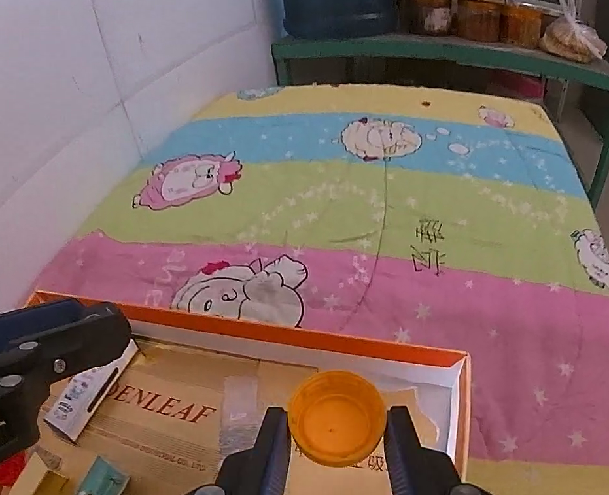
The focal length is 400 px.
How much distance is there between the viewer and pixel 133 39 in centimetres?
43.7

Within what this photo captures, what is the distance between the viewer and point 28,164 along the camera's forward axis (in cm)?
32.3

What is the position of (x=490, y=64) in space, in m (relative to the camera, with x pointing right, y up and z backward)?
(0.376, 0.406, -0.726)

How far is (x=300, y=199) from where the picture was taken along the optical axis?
13.62 inches

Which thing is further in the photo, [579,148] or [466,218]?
[579,148]

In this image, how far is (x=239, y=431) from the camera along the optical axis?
16.9 cm

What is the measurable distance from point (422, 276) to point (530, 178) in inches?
7.20

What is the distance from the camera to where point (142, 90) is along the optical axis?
0.475 metres

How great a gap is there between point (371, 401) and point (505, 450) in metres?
0.109

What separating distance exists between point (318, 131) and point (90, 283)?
0.952ft

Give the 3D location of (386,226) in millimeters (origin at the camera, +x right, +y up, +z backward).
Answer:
(62, 17, -304)

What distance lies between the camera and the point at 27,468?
16.0 centimetres

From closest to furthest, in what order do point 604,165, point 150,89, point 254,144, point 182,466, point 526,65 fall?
point 182,466 < point 254,144 < point 150,89 < point 526,65 < point 604,165

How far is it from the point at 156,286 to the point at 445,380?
0.215 m

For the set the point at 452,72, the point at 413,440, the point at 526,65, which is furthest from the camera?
the point at 452,72

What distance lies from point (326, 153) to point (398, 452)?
0.348 metres

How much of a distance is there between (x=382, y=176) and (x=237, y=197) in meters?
0.133

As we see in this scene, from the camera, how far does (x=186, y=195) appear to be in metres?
0.383

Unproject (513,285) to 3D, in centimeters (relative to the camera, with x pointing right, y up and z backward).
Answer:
(14.1, -2.2, -24.5)

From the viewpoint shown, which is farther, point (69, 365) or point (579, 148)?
point (579, 148)

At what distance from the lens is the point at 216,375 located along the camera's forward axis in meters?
0.218

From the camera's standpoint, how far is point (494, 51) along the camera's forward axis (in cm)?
70.4

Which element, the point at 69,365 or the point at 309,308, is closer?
the point at 69,365
